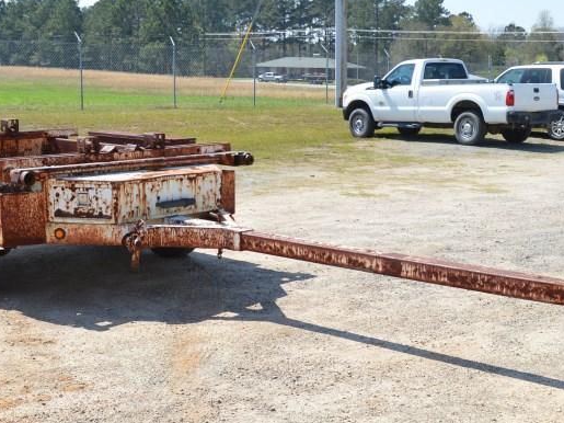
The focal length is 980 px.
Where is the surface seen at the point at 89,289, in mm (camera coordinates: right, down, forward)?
(-1482, 605, 7614)

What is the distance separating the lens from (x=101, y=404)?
5.23 meters

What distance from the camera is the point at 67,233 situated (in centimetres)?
688

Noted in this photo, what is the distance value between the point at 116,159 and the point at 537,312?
137 inches

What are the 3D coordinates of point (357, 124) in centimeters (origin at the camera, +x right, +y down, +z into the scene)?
(176, -203, 2267)

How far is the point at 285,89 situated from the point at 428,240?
156 ft

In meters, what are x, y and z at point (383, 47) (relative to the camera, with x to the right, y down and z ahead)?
(5.88, -9.43, 56.03)

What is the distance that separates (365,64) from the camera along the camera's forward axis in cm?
5446

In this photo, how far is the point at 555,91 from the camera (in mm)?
20413

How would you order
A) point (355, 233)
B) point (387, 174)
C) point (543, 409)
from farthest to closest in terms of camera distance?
point (387, 174) > point (355, 233) > point (543, 409)

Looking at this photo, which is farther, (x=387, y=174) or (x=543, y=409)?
(x=387, y=174)

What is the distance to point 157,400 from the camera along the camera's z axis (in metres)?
5.28

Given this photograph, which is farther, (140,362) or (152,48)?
(152,48)

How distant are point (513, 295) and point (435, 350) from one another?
1.21 meters

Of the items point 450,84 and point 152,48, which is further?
point 152,48

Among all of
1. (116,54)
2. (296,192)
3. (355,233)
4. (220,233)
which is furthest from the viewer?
(116,54)

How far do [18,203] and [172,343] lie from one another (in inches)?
59.1

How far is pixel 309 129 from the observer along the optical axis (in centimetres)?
2442

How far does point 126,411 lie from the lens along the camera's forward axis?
5138mm

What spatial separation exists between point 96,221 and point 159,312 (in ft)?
2.55

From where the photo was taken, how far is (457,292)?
7.52 metres

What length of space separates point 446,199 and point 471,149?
298 inches

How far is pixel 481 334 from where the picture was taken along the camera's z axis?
6.39 meters
